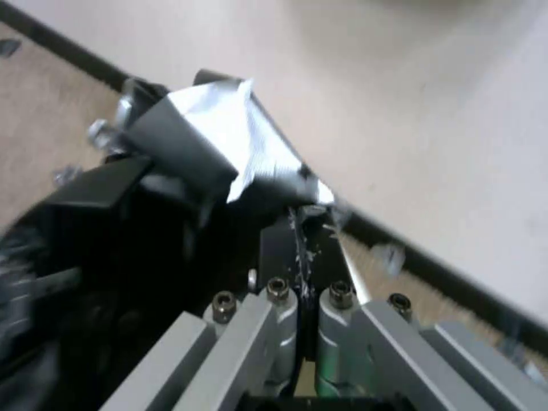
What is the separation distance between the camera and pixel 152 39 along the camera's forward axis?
527 millimetres

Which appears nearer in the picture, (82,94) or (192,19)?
(192,19)

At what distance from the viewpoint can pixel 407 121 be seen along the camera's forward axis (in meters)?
0.384

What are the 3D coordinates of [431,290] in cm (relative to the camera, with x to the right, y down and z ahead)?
(29.5, 11.9, 51.7)

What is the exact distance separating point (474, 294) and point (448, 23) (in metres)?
0.372

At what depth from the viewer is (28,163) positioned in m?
0.556

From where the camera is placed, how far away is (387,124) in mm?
400

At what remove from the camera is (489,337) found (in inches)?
19.07

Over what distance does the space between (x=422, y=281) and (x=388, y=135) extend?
24.5 cm

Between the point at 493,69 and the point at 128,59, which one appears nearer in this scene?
the point at 493,69

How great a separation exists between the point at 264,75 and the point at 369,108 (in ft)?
0.568

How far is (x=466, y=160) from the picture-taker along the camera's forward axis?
1.230 feet

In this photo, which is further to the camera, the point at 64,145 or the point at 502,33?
the point at 64,145

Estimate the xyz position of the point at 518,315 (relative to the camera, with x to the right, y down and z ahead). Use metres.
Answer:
(0.422, 0.143, 0.473)

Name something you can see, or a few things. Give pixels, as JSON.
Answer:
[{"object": "trash bag", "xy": [188, 149]}]

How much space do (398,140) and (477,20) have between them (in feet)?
0.470

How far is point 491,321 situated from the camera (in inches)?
19.79

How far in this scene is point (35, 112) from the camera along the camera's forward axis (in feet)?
2.013
